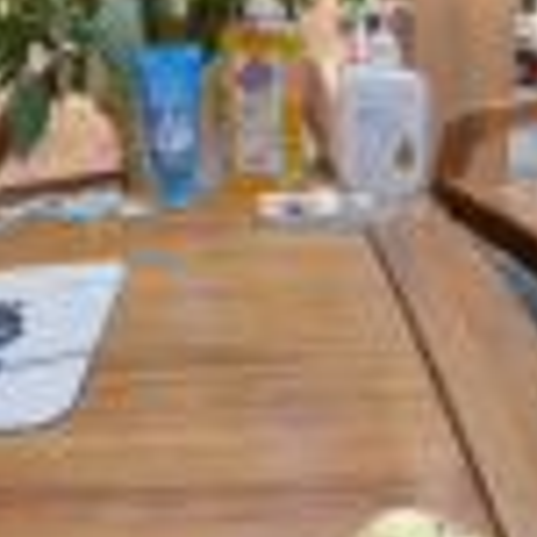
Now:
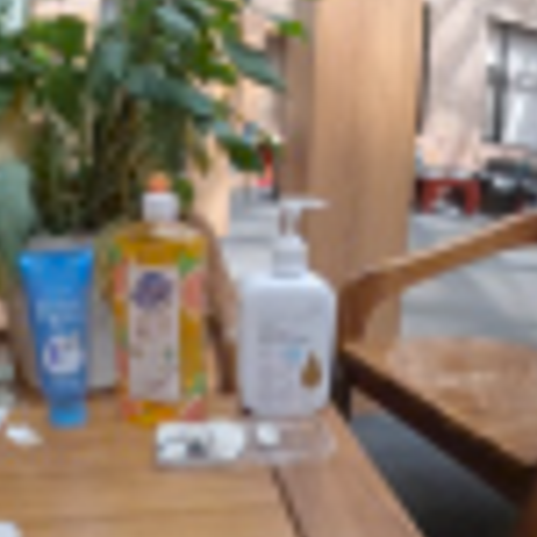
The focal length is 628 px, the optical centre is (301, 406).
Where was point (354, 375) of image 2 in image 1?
[460, 209]
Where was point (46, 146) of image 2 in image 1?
out of view
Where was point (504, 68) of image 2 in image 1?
out of view
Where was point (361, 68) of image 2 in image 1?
out of view
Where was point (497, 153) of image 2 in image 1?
out of view
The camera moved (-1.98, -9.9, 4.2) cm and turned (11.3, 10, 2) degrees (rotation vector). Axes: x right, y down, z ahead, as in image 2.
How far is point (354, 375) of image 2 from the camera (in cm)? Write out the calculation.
Same point in image 1: (460, 209)
Lens distortion: too large to triangulate
Estimated depth: about 128.6 cm
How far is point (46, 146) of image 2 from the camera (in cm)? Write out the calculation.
Same point in image 1: out of view, so can't triangulate
Estimated depth: about 85.4 cm
